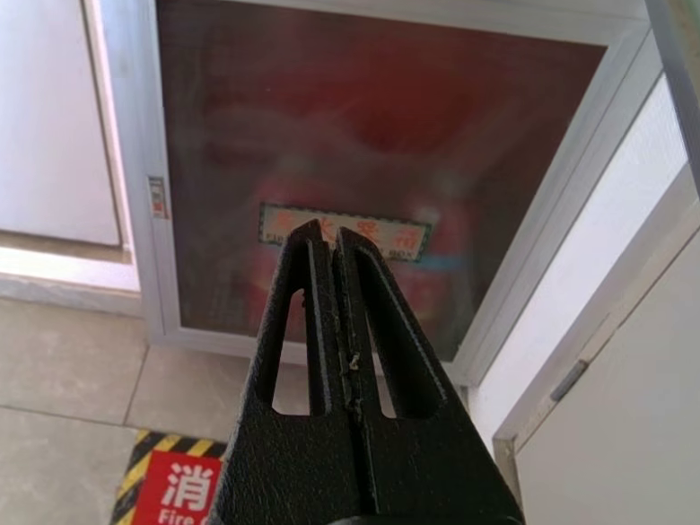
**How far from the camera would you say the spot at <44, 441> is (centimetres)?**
Approximately 117.5 cm

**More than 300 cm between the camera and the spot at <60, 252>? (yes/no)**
No

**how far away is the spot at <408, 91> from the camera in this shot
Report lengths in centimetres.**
Approximately 78.6 cm

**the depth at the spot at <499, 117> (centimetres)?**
Approximately 81.2 cm

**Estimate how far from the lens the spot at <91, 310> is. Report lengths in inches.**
Approximately 55.6 in

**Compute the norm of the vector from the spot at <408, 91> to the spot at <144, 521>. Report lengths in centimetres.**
Approximately 93.1 cm

